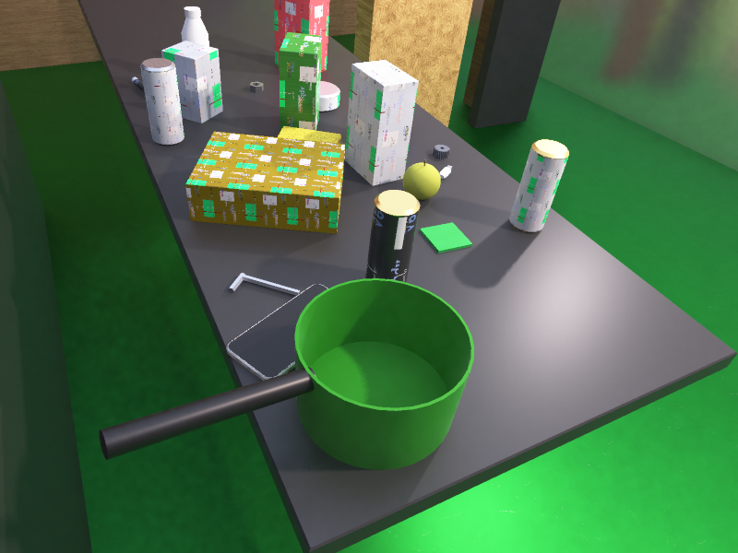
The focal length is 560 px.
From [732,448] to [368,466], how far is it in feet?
4.53

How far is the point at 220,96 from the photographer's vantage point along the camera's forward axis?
1.06 metres

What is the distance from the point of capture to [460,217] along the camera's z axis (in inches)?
34.32

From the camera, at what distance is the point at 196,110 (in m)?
1.02

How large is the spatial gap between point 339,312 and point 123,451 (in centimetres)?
26.6

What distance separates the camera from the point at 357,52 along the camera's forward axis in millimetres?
2091

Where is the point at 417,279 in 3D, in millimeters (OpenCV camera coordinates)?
(65, 4, 745)

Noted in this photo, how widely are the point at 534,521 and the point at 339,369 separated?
2.936 feet

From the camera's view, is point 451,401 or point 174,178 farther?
point 174,178

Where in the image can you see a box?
(300,80)

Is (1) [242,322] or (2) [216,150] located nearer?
(1) [242,322]

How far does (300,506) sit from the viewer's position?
1.606 ft

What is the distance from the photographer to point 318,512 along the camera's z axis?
1.596 ft

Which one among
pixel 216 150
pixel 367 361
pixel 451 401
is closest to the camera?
pixel 451 401

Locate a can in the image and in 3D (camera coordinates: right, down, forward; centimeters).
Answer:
(539, 185), at (24.5, -13.1, 80.1)

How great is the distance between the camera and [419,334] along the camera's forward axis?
0.62 metres

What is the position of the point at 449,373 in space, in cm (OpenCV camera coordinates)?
(8.6, 10.3, 59.1)

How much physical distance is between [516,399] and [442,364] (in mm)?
89

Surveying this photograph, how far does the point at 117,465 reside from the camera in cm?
127.0
